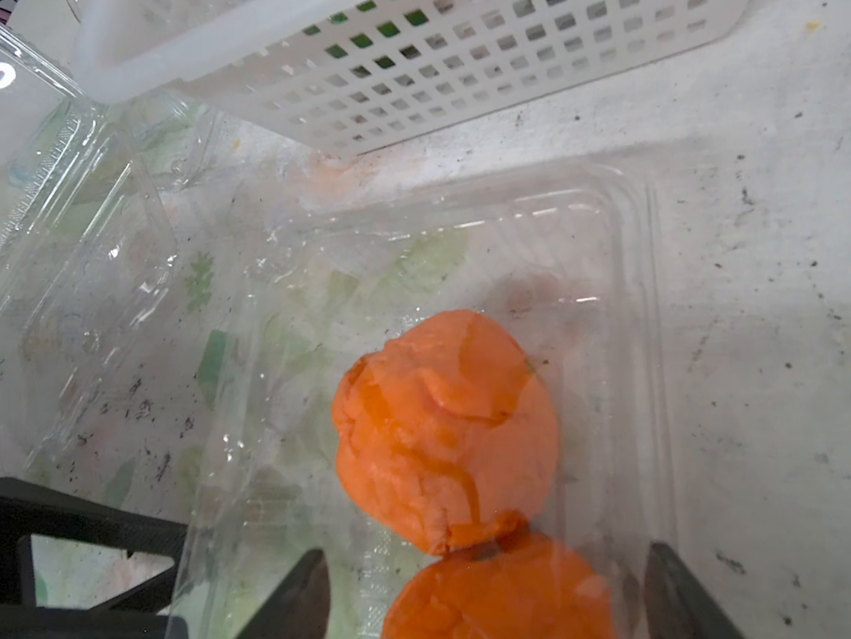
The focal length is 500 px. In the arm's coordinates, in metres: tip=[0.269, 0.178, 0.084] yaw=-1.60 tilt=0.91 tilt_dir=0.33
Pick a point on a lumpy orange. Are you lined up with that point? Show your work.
Lumpy orange: pixel (498, 634)
Spot straight below the gripper: (544, 550)
Offset right in the picture: about -0.007 m
Offset up in the picture: about -0.014 m
Picture right, in the arm's axes = (cos(yaw), sin(yaw)) = (cos(-1.60), sin(-1.60)) = (-0.029, -1.000)
Picture up, in the arm's axes = (-sin(yaw), cos(yaw)) = (1.000, -0.029)
Move = offset right * picture right + offset up * picture up = -0.007 * (-0.029, -1.000) + (-0.014) * (1.000, -0.029) = (-0.014, 0.007) m
Target = tip + move = (0.269, 0.178) + (-0.014, 0.007) = (0.255, 0.185) m
Distance to move = sqrt((-0.014)^2 + 0.007^2) = 0.016 m
Lined up (within 0.02 m)? 0.016 < 0.02, so yes
